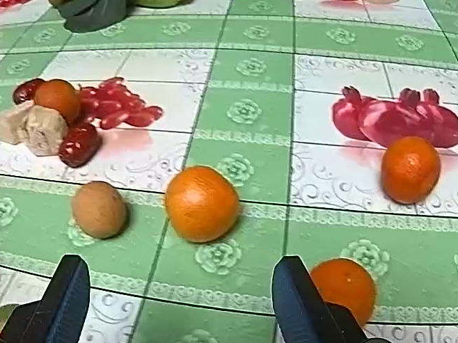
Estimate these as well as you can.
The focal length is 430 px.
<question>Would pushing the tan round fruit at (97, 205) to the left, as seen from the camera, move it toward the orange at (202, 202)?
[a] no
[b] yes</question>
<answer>[a]</answer>
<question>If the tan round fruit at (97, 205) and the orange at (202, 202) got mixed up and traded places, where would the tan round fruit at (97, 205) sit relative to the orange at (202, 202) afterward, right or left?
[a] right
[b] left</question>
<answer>[a]</answer>
